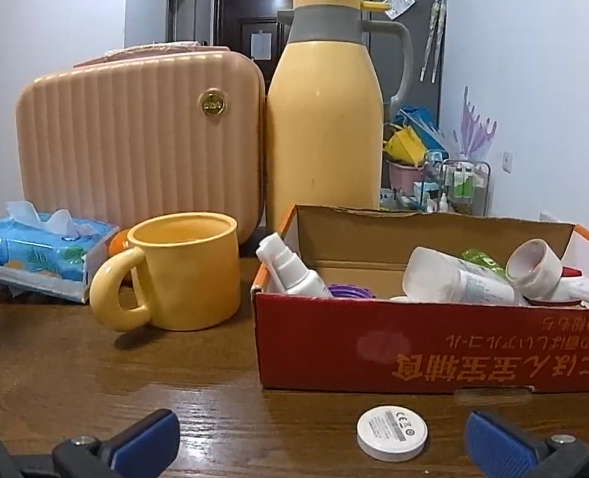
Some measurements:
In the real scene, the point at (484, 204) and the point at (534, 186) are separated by 0.494 metres, point to point.
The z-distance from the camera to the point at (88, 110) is 0.458 metres.
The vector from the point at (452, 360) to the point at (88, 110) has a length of 0.446 metres.
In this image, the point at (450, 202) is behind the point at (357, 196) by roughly 1.504 metres.
